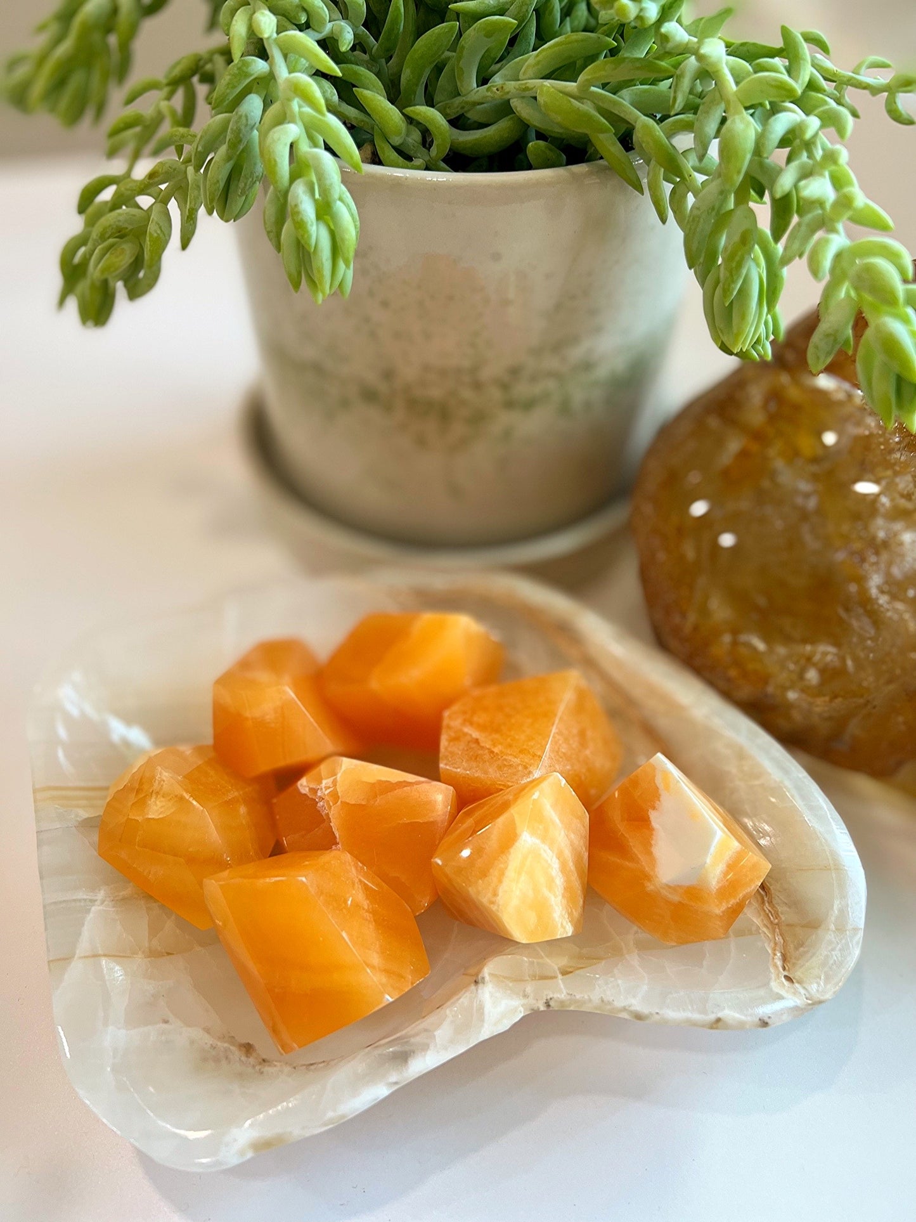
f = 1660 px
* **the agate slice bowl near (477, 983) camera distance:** 15.1 inches
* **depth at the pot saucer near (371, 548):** 20.2 inches
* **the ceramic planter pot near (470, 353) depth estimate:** 17.8 inches
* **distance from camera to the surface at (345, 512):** 20.5 inches
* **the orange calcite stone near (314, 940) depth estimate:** 14.8 inches
